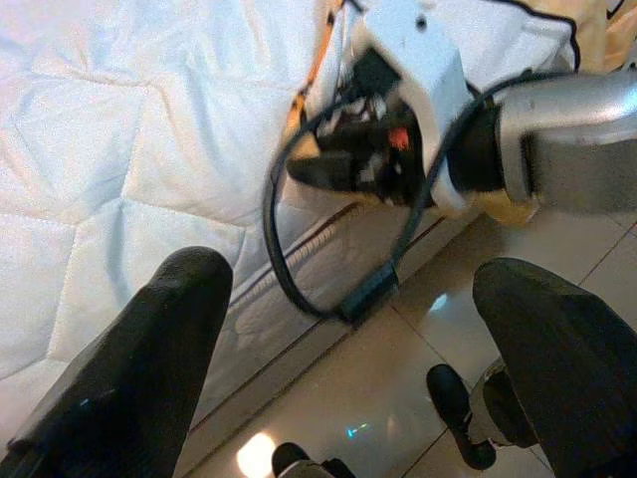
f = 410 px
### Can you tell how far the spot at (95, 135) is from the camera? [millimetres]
about 272 millimetres

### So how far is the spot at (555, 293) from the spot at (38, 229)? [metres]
about 0.279 metres

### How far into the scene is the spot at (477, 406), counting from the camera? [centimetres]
about 55.4 centimetres

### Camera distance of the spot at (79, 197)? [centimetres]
about 25.9 centimetres

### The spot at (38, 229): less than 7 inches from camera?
nope

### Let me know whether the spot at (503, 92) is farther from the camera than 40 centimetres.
nope

